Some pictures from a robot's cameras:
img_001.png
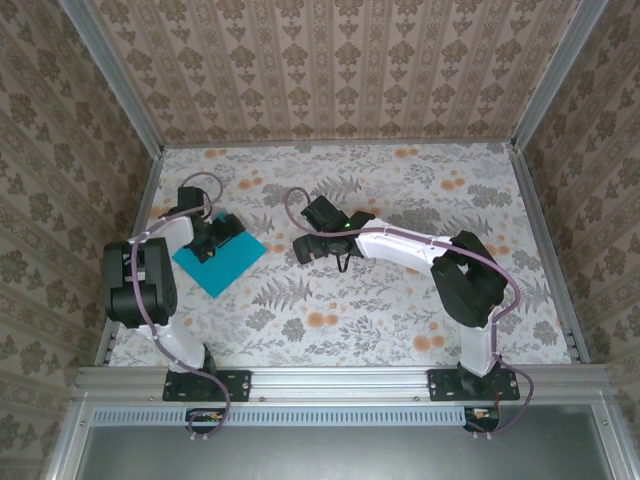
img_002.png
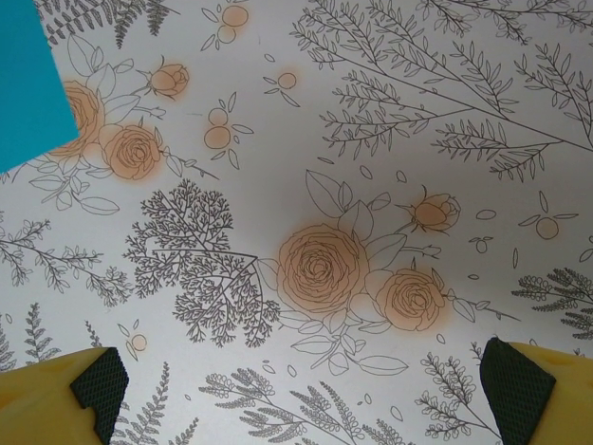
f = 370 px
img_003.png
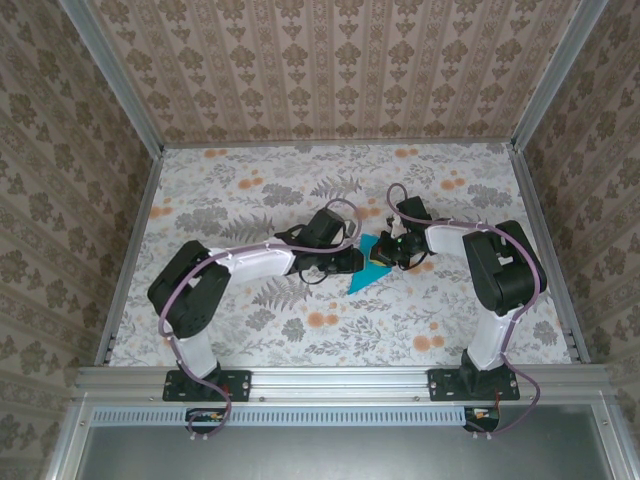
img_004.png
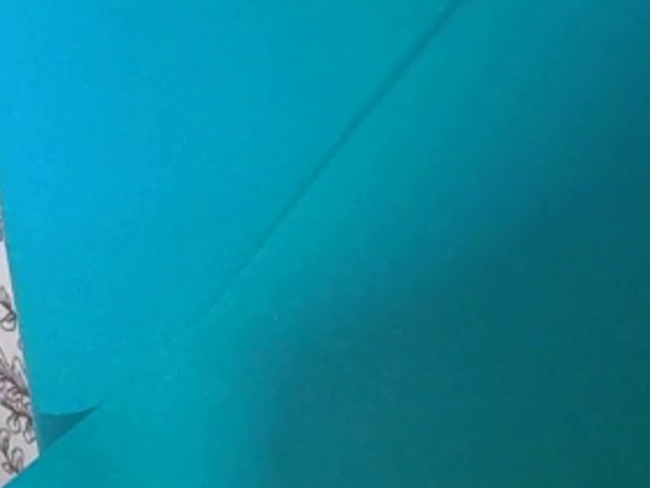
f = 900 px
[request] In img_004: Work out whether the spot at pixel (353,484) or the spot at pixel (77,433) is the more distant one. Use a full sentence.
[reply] Measured from the camera, the farther of the spot at pixel (353,484) and the spot at pixel (77,433) is the spot at pixel (77,433).
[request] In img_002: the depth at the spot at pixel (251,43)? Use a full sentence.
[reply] The camera is separated from the spot at pixel (251,43) by 178 millimetres.
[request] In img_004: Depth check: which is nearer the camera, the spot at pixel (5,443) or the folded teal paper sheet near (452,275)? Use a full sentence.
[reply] When the spot at pixel (5,443) and the folded teal paper sheet near (452,275) are compared by distance to the camera, the closer is the folded teal paper sheet near (452,275).
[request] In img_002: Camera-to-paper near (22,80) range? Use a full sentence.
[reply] The depth of the paper near (22,80) is 190 millimetres.
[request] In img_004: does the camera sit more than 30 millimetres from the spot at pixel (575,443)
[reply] Yes
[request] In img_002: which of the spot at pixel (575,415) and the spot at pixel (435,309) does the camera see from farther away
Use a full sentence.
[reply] When the spot at pixel (575,415) and the spot at pixel (435,309) are compared by camera distance, the farther is the spot at pixel (435,309).
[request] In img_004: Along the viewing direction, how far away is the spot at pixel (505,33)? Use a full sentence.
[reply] The z-distance from the camera to the spot at pixel (505,33) is 57 millimetres.
